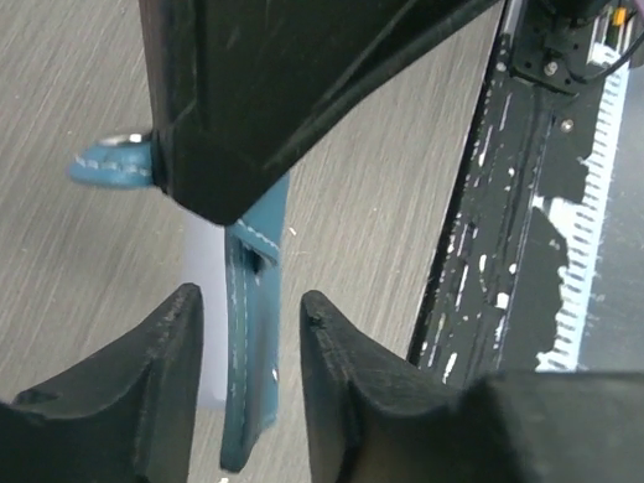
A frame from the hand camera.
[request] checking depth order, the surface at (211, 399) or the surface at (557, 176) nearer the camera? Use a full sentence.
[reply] Between the surface at (211, 399) and the surface at (557, 176), the lens is nearest to the surface at (211, 399).
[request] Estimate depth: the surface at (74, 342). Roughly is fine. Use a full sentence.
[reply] Relative to the camera, the surface at (74, 342) sits at a depth of 14 inches.
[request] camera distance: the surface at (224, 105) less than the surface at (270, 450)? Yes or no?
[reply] Yes.
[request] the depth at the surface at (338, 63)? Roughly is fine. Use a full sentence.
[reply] Judging by eye, the surface at (338, 63) is 3 inches from the camera.
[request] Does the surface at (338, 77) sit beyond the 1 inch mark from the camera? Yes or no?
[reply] Yes.
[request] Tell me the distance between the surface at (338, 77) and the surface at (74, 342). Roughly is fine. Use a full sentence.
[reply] distance from the surface at (338, 77) to the surface at (74, 342) is roughly 14 inches
